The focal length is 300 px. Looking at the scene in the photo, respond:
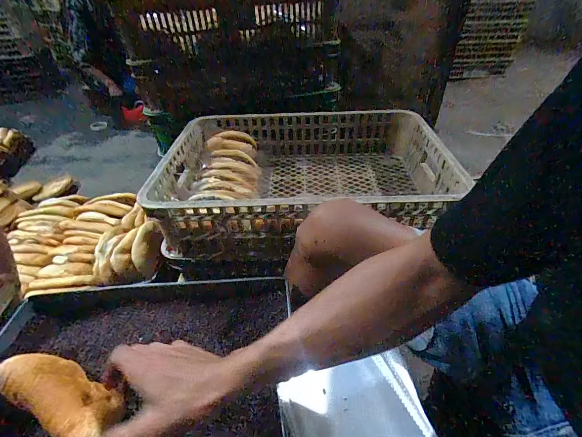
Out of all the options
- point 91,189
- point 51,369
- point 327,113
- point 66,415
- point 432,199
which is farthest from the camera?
point 91,189

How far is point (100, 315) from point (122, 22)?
70.6cm

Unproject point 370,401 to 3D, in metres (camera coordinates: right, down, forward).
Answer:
(0.097, 0.221, 0.364)

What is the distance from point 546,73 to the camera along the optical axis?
1.348 feet

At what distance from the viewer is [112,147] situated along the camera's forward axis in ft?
5.068

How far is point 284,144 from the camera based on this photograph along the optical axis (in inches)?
34.89

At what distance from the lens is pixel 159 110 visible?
3.054ft

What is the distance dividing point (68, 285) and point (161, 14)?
2.210 ft

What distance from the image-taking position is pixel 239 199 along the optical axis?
2.133ft

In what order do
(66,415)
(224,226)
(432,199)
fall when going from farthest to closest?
(224,226) > (432,199) > (66,415)

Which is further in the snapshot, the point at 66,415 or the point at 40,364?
the point at 40,364

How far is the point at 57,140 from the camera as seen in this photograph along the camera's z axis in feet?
4.877

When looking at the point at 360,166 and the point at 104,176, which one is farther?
the point at 104,176

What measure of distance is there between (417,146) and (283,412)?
2.175ft

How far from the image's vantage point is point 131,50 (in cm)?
80.6

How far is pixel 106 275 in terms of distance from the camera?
0.693m

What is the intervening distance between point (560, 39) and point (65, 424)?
70.3 cm

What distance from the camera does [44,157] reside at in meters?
1.529

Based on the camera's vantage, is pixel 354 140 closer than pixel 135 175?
Yes

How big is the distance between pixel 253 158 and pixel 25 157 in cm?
136.5

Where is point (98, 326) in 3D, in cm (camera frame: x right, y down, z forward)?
(-29.0, 16.3, 46.6)

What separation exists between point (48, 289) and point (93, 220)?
0.219m

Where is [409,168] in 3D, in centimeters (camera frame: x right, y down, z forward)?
(31.8, -13.4, 79.4)
